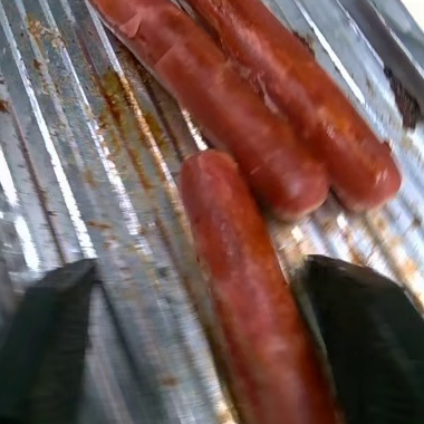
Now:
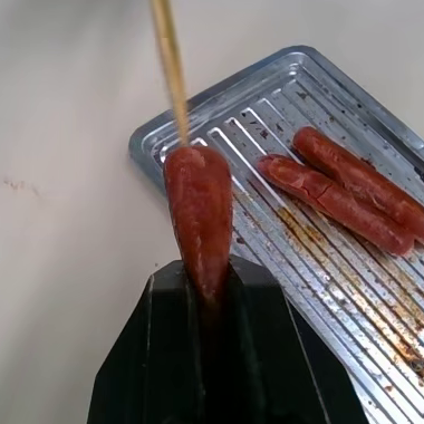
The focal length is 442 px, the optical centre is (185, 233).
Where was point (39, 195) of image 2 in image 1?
out of view
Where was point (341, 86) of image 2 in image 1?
out of view
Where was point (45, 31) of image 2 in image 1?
out of view
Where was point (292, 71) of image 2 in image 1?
out of view
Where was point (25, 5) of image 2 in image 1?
out of view
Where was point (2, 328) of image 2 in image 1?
out of view
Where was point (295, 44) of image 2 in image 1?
out of view
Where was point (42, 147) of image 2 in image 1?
out of view
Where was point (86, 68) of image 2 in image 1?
out of view
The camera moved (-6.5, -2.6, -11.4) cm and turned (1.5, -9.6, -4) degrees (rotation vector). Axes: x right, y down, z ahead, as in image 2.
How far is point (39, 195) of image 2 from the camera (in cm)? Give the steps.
In image 1: out of view, so can't triangulate
Estimated depth ≈ 25.1 cm
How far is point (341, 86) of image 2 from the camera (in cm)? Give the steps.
In image 1: out of view, so can't triangulate
Estimated depth ≈ 26.7 cm
